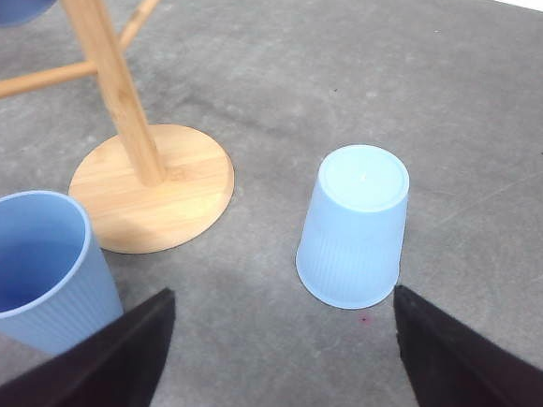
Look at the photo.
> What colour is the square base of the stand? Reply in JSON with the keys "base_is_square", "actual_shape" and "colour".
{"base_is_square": false, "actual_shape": "round", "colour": "light tan"}
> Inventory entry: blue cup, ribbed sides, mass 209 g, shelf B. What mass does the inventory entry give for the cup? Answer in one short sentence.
The entry gives the cup's mass as 209 g.
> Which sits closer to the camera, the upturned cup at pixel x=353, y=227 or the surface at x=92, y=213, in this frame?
the upturned cup at pixel x=353, y=227
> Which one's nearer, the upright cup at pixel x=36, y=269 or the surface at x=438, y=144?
the upright cup at pixel x=36, y=269
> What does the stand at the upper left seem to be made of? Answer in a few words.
Light-coloured wood
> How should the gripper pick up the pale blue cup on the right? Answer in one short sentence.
Close the fingers gently around its sides so that it isn't squashed, then lift it straight up.
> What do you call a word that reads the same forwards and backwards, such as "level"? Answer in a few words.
A palindrome
